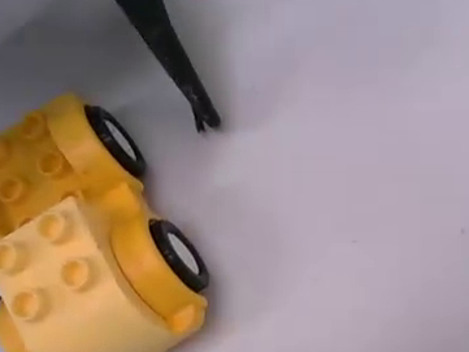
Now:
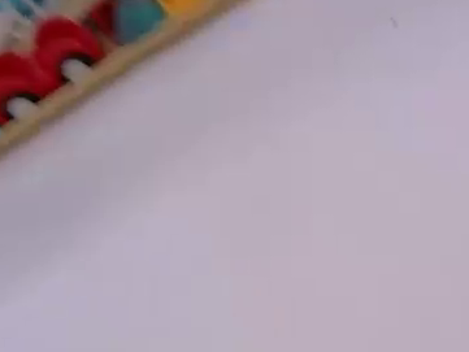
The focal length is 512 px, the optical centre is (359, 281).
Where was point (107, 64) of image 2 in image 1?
out of view
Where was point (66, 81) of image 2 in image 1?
out of view
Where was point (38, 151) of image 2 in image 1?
out of view
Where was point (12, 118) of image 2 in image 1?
out of view
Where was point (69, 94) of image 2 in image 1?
out of view
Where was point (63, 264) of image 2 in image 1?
out of view
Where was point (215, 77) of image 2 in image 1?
out of view
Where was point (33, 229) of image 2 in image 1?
out of view
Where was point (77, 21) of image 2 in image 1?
out of view
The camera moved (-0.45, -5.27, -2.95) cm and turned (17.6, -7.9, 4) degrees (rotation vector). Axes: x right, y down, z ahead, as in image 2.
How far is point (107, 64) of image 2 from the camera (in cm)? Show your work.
Same point in image 1: out of view, so can't triangulate
Depth by eye ≈ 37.3 cm
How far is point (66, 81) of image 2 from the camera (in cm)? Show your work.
Same point in image 1: out of view, so can't triangulate
Depth by eye ≈ 37.0 cm
